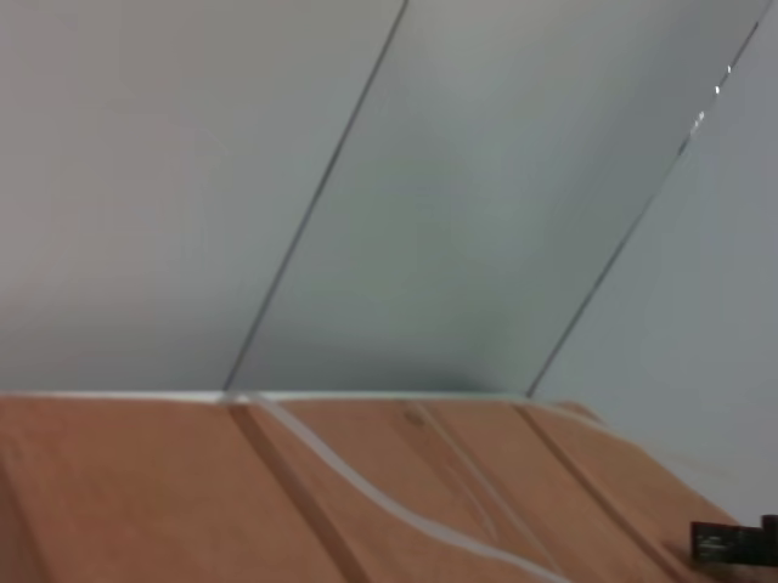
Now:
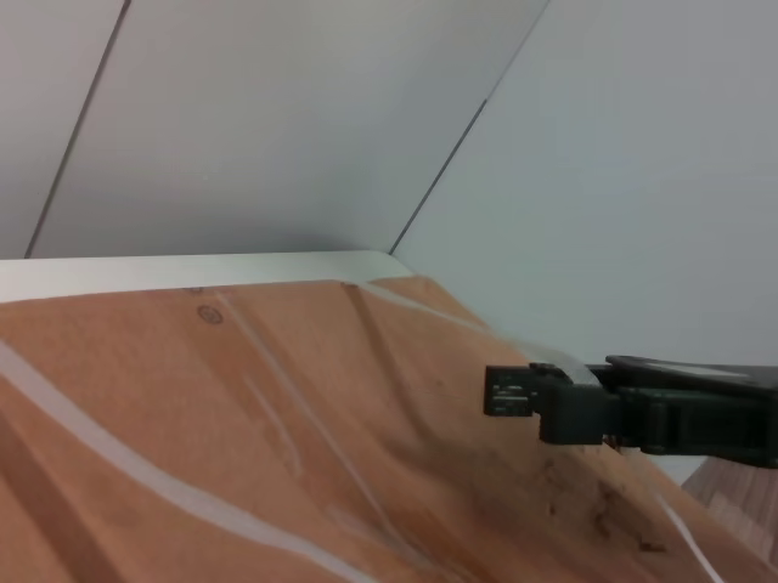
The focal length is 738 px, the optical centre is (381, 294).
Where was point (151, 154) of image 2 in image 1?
[325, 309]
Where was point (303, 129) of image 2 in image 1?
[449, 283]
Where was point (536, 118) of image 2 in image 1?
[662, 267]
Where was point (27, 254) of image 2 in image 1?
[223, 395]
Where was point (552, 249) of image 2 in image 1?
[690, 388]
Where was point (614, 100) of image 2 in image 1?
[737, 248]
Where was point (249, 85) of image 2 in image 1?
[406, 249]
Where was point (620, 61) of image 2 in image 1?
[739, 213]
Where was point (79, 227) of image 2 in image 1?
[265, 372]
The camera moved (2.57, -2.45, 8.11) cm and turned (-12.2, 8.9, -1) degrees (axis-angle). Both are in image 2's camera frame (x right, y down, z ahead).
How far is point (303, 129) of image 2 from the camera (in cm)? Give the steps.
In image 1: (449, 283)
Lens distortion: small
Corrected for the turn = (449, 283) rotated by (12.2, -8.9, 1) degrees = (336, 123)
Parallax in x = 336 − 303 = 33 px
Pixels from centre = 336 − 381 = -45 px
Depth = (focal length × move right − pixels from centre × move ahead) / parallax = (738 × 2.57 − (-45) × 8.11) / 33 = (1896.66 − (-364.95)) / 33 = 2261.61 / 33 = 68.5 cm
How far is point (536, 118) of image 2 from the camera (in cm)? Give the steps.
In image 1: (662, 267)
Lens distortion: small
Corrected for the turn = (662, 267) rotated by (12.2, -8.9, 1) degrees = (545, 115)
Parallax in x = 545 − 536 = 9 px, too small to triangulate
Depth by eye ≈ 77.7 cm
